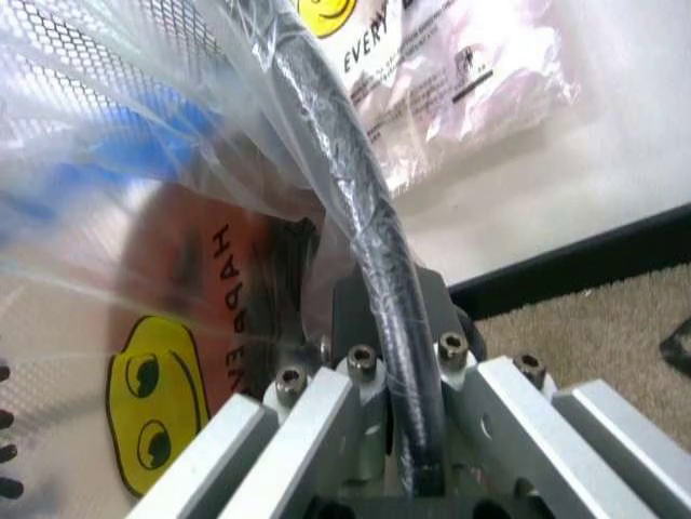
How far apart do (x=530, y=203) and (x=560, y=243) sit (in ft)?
0.165

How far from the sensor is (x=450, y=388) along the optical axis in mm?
90

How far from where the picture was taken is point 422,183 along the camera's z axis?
1.407ft

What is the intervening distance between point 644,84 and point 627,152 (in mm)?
47

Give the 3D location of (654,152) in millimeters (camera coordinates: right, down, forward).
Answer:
(289, -74, 321)

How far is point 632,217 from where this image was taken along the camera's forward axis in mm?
352

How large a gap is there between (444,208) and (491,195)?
0.184 ft

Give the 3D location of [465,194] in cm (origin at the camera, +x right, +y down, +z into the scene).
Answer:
(14.6, -5.8, 41.4)

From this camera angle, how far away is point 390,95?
330 mm

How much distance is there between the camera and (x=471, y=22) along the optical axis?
0.265m

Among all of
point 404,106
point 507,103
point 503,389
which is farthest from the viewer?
point 404,106

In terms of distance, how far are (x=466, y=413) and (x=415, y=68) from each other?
10.63 inches

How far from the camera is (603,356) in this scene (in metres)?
0.346

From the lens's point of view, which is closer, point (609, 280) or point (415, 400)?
point (415, 400)

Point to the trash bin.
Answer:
(346, 204)

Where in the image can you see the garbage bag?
(129, 215)

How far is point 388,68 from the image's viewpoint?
12.64 inches

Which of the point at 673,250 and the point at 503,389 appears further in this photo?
the point at 673,250

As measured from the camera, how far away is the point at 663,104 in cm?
30.3
